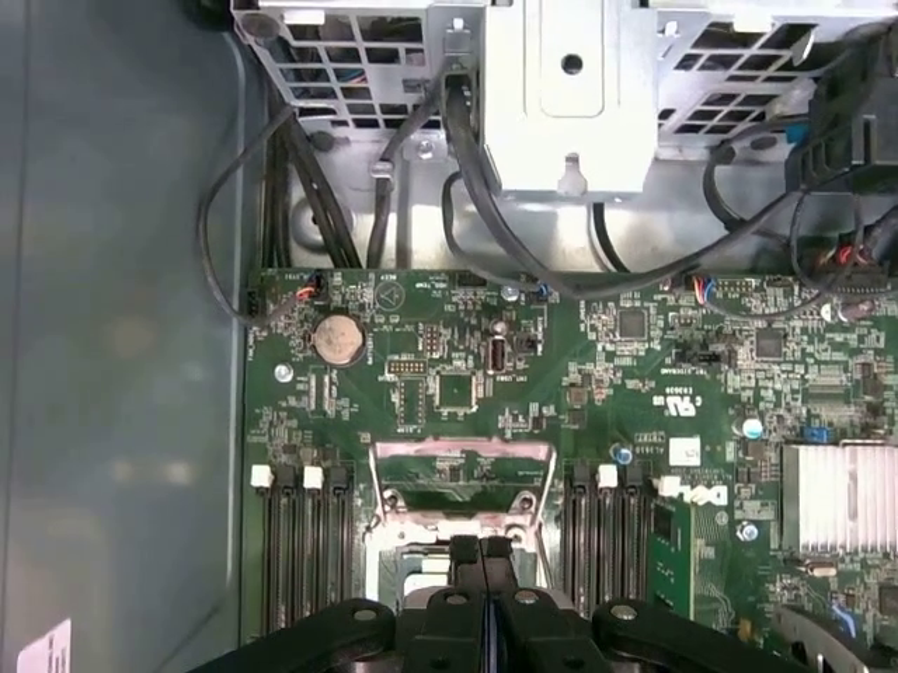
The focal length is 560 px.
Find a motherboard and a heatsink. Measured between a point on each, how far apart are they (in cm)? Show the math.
Motherboard: pixel (681, 456), depth ≈ 23.2 cm
Heatsink: pixel (839, 490), depth ≈ 22.1 cm
Offset in the image plane ≈ 6.1 cm
Depth offset = 23.2 - 22.1 = 1.1 cm
Distance = √(offset in the image plane² + depth offset²) = √(6.1² + 1.1²) = 6.2 cm
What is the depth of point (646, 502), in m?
0.225
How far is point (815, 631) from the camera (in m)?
0.186
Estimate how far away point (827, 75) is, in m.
0.184
